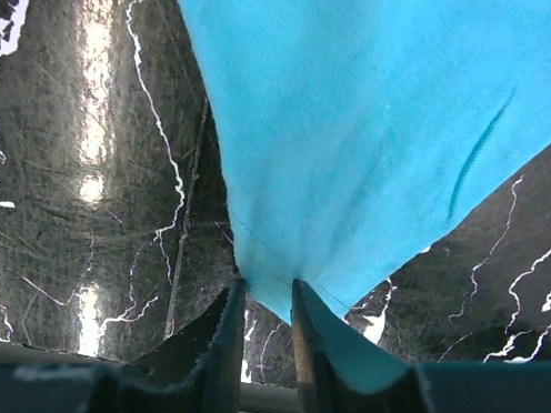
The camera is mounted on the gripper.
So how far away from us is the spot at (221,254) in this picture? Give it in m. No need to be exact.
Somewhere near 0.15 metres.

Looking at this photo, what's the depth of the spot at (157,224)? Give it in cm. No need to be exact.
The spot at (157,224) sits about 15 centimetres away.

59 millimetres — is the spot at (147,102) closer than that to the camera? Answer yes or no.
no

